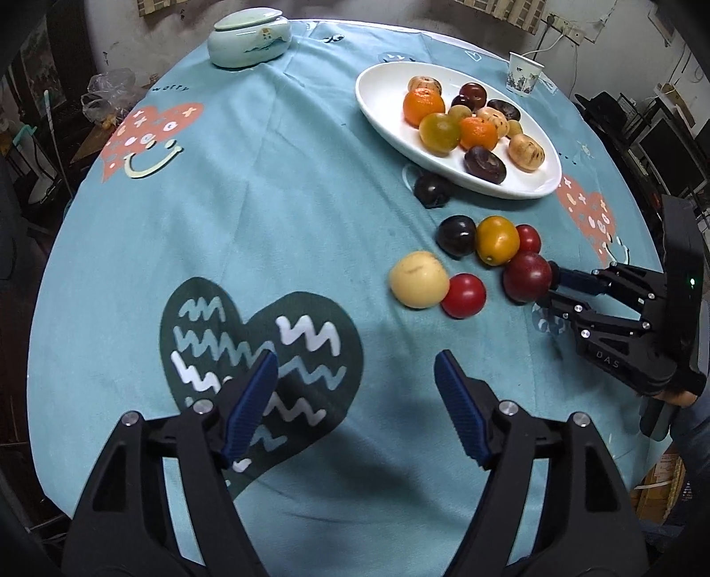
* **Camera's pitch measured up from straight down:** 22°
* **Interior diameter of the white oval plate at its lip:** 24 centimeters
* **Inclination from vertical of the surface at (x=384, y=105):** 72°
